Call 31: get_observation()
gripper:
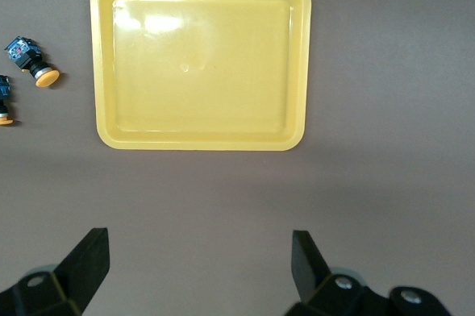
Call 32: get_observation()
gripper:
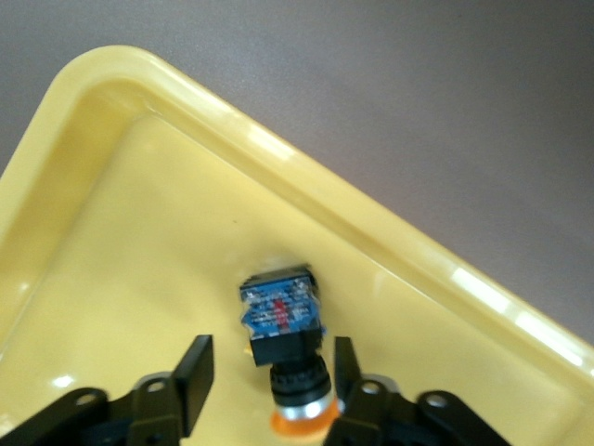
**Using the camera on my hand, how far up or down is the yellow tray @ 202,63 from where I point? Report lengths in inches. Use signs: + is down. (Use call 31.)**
-5

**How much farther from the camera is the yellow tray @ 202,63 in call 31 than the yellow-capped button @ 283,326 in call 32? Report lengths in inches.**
14

